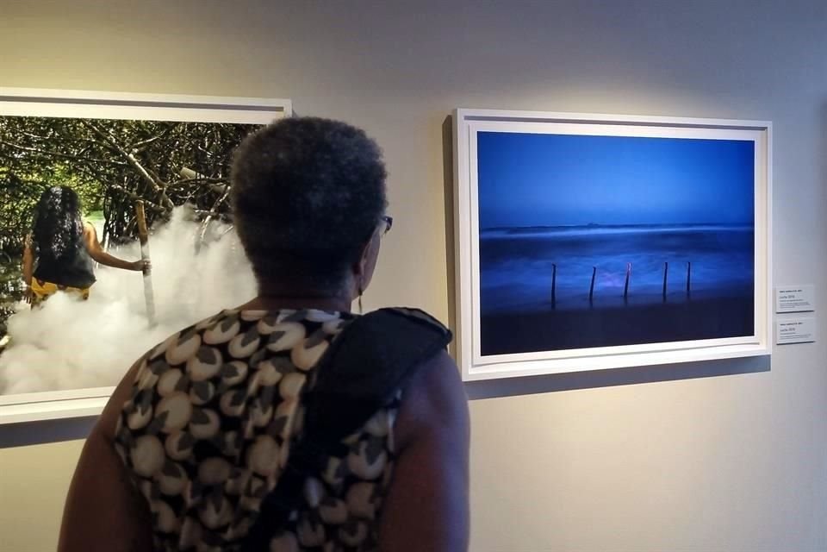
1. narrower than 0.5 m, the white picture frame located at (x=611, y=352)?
No
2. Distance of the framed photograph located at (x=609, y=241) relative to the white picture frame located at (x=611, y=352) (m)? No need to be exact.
Best guess: 0.31 m.
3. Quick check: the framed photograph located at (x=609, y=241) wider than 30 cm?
Yes
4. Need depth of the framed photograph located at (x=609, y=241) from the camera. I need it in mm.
2352 mm, roughly.
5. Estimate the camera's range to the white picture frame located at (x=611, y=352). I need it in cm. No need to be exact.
Roughly 236 cm.
